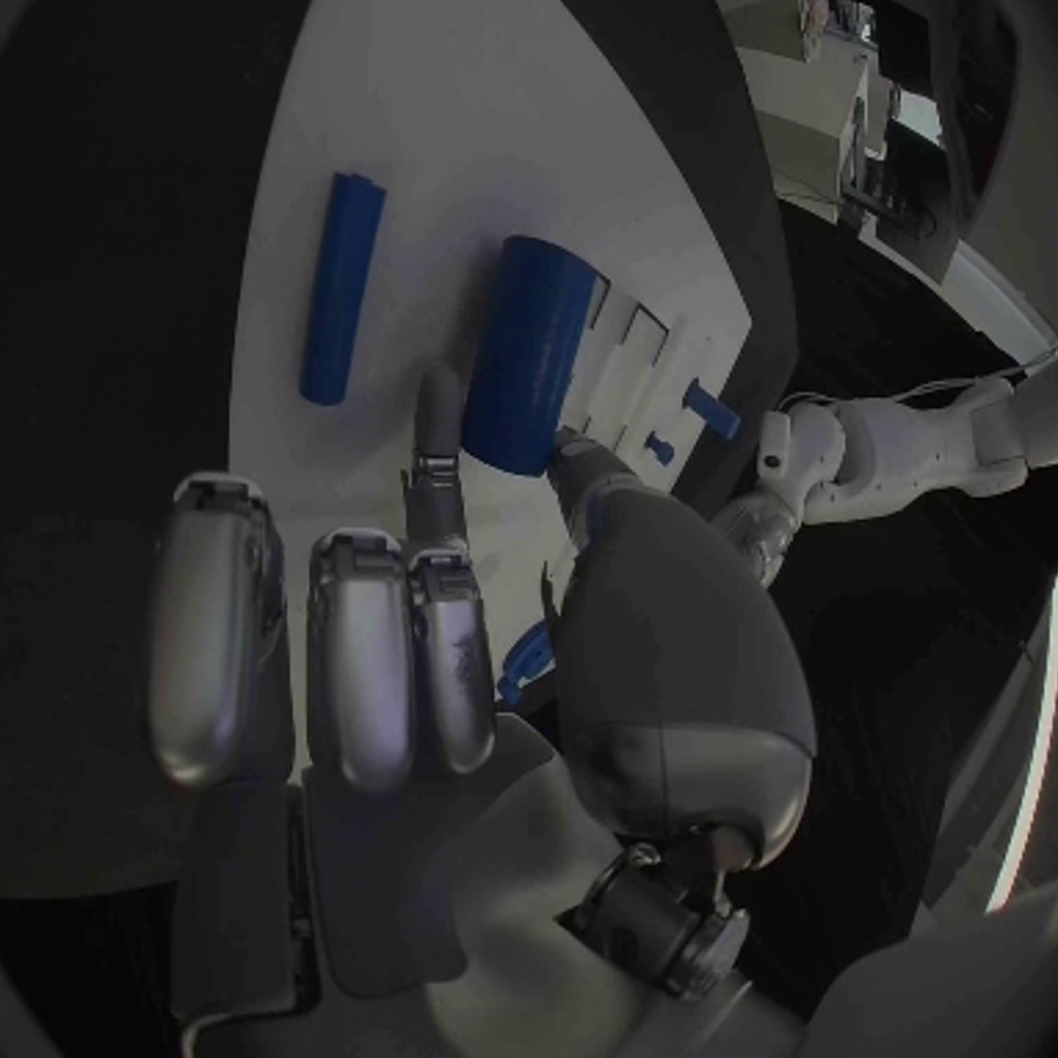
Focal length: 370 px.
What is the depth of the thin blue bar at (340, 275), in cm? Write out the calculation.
True size ≈ 5.2 cm
Edge pixels: (315, 404), (361, 177)
Size in pixels = sqrt((361 - 315)^2 + (404 - 177)^2) = 232 px
Depth = focal length * true size / size in pixels = 370 * 5.2 / 232 = 8.3 cm
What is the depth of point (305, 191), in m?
0.080
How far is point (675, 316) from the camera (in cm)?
21.1
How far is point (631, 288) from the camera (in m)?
0.174
